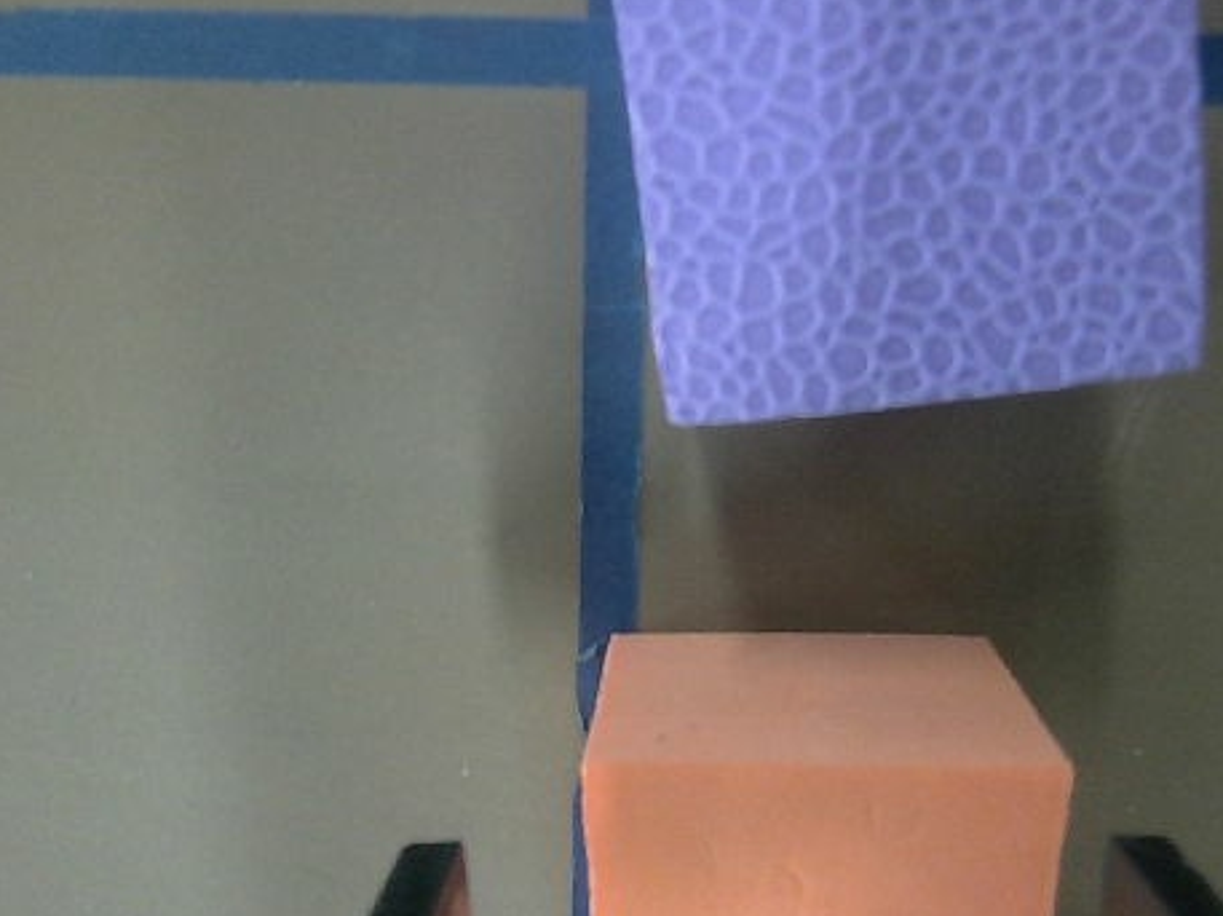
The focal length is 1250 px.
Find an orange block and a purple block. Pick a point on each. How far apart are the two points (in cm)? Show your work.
Orange block: at (825, 812), depth ≈ 15.1 cm
Purple block: at (916, 154), depth ≈ 12.9 cm
Offset across the image ≈ 7.2 cm
Depth offset = 15.1 − 12.9 = 2.2 cm
Total distance = √(offset across the image² + depth offset²) = √(7.2² + 2.2²) = 7.5 cm
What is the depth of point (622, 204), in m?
0.195
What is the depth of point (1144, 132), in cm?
12.7
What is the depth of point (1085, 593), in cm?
20.6
